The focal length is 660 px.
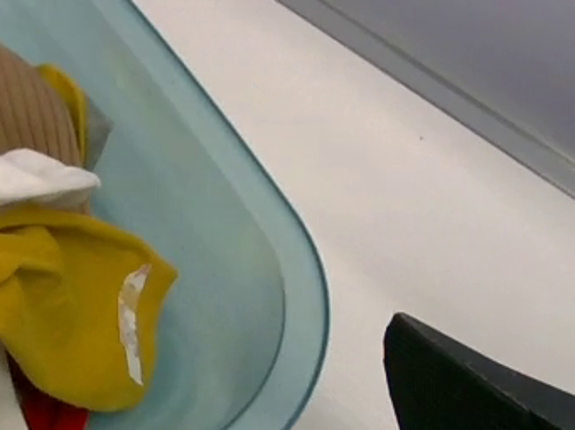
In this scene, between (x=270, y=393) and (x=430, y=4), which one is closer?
(x=270, y=393)

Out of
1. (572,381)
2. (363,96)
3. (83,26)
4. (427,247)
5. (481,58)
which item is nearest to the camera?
(83,26)

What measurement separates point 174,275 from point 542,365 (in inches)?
7.80

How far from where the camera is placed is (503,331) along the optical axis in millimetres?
361

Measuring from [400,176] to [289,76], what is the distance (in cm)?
9.9

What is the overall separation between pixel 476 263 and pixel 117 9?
0.23 m

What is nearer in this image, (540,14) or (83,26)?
(83,26)

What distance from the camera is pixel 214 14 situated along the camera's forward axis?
1.520 ft

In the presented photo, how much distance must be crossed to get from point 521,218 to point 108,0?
0.27 metres

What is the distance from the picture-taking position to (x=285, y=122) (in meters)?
0.41

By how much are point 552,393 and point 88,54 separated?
27.4 cm

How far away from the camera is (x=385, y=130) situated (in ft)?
1.42

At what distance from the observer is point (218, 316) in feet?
1.05

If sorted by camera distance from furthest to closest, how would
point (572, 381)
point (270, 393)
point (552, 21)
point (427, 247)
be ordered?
point (552, 21) → point (427, 247) → point (572, 381) → point (270, 393)

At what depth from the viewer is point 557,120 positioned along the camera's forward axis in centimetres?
51.9

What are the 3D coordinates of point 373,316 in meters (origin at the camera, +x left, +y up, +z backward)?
(-0.043, -0.052, -0.345)

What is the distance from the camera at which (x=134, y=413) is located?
0.28m

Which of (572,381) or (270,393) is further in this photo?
(572,381)

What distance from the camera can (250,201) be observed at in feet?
0.86

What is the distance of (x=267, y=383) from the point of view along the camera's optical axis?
0.710 feet

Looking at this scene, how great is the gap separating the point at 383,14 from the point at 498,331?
0.976ft

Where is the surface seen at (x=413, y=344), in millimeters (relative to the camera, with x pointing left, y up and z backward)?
(-26, -27, -140)

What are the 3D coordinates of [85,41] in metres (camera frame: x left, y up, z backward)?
(0.098, 0.084, -0.316)
